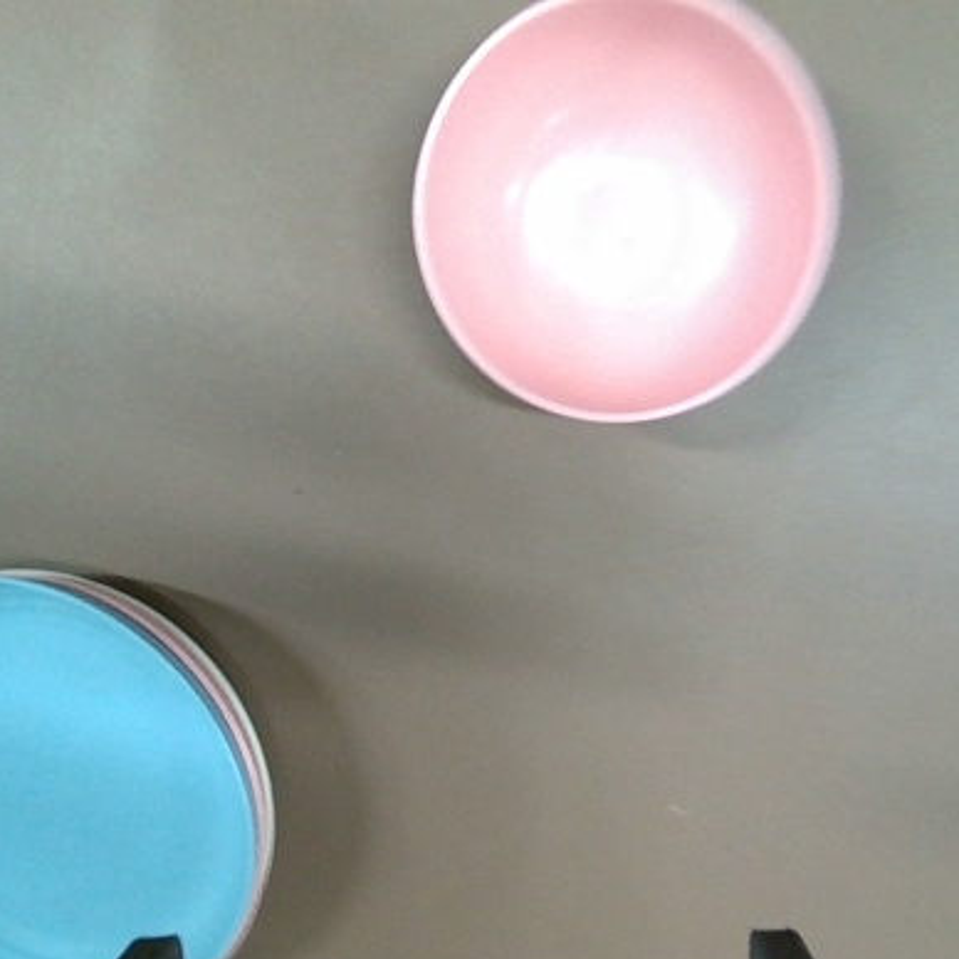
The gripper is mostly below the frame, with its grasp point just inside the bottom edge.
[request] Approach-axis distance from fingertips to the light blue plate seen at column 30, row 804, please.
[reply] approximately 254 mm
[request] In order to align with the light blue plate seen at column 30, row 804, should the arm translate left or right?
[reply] left
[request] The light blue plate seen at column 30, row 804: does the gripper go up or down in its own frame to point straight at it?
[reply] down
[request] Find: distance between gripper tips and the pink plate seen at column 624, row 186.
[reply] approximately 287 mm
